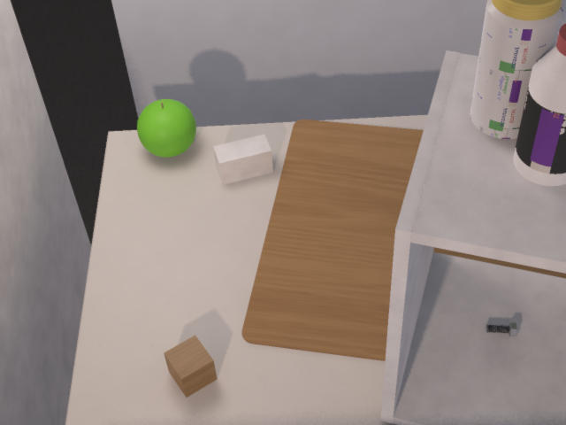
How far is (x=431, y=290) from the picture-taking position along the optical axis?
1087mm

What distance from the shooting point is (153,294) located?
1.123 meters

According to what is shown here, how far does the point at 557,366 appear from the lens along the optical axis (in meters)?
1.011

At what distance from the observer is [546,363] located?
1.013 metres

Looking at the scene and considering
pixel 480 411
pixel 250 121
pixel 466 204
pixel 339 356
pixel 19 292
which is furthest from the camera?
pixel 250 121

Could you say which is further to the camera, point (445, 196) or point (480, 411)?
point (480, 411)

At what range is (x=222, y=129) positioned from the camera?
4.317 ft

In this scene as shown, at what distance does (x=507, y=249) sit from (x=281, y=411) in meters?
0.391

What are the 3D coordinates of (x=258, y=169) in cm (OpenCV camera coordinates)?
(-3.4, -6.0, 124.1)

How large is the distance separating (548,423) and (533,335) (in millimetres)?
114

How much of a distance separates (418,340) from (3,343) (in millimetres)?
495

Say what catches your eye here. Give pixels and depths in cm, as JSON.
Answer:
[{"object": "bolt", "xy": [503, 328], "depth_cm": 103.3}]

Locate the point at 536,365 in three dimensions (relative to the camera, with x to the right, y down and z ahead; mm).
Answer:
(289, 174, 1013)

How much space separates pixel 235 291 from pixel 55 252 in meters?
0.340

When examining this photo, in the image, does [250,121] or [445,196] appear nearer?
[445,196]

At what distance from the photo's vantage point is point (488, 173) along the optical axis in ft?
2.555

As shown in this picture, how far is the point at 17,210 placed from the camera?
114.5cm

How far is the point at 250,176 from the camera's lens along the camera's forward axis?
1.247 metres
